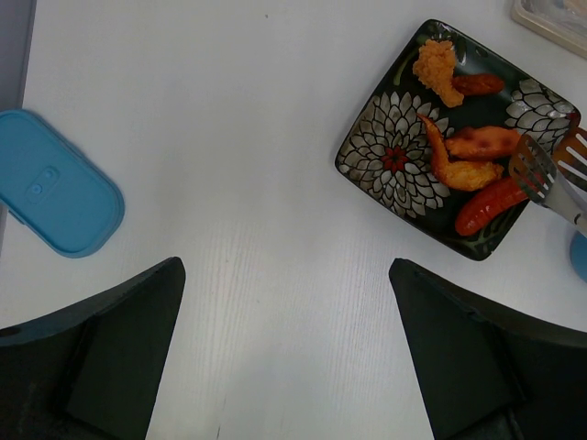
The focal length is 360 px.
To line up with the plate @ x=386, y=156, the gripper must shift right.
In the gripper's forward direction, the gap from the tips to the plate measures 22.0 centimetres.
